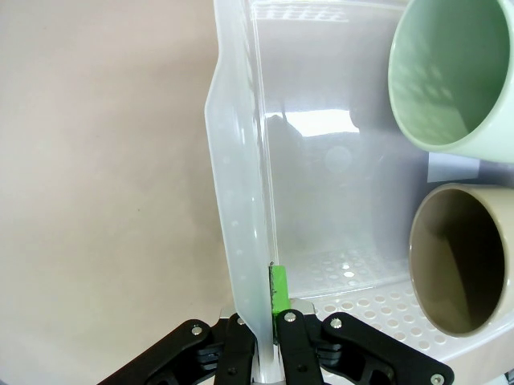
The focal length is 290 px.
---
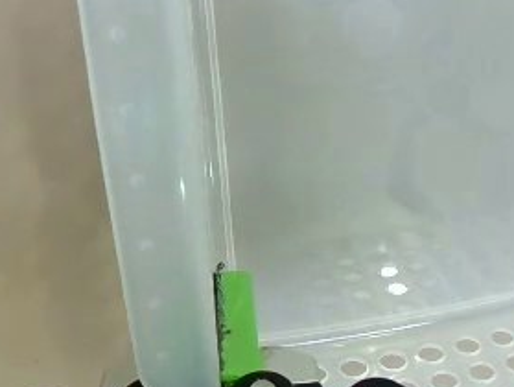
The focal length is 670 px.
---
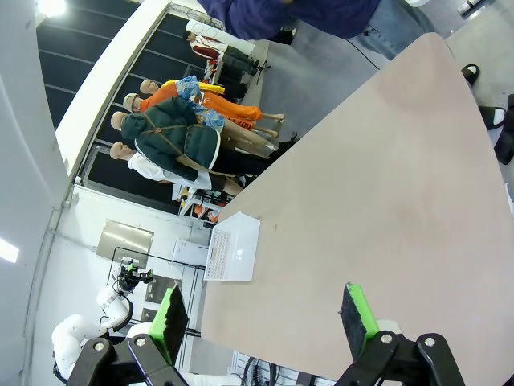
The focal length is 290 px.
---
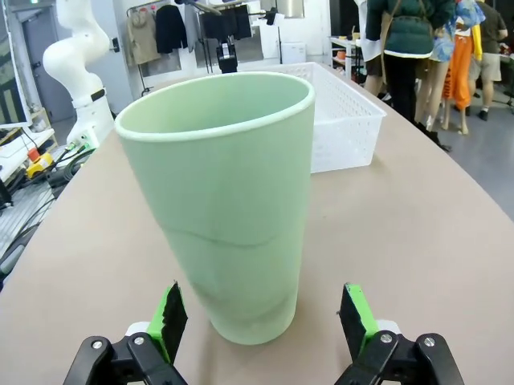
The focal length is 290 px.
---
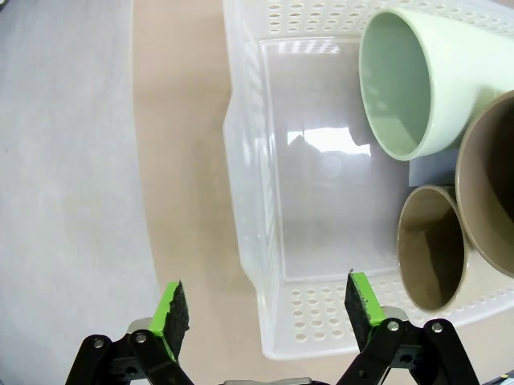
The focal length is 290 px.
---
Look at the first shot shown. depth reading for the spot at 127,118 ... 15.2 cm
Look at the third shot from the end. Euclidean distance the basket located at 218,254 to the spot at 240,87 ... 485.2 cm
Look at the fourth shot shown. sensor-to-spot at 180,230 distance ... 11.3 cm
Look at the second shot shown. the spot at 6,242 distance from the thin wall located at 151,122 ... 10.8 cm
